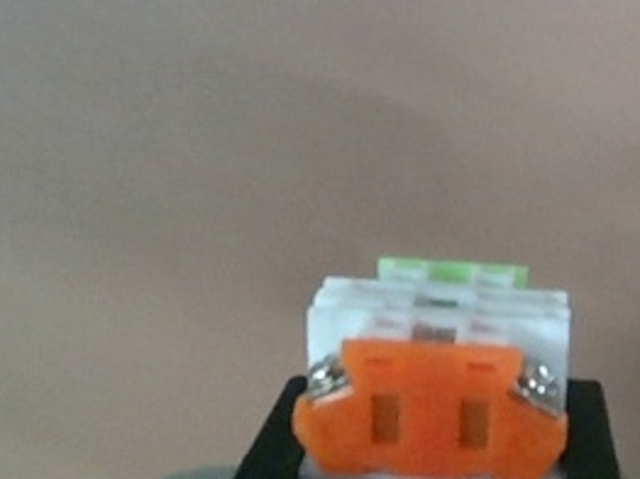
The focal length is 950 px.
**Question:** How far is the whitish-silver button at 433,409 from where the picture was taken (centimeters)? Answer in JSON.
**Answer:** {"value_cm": 12.3}

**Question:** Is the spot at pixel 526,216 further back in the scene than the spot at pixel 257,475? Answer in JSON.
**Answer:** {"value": true}

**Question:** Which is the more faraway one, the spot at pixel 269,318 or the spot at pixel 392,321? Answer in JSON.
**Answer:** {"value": "spot at pixel 269,318"}

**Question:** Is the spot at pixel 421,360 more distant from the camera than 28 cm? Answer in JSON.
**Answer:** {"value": false}

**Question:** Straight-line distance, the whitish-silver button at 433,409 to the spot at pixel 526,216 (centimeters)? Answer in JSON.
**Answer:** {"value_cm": 12.3}

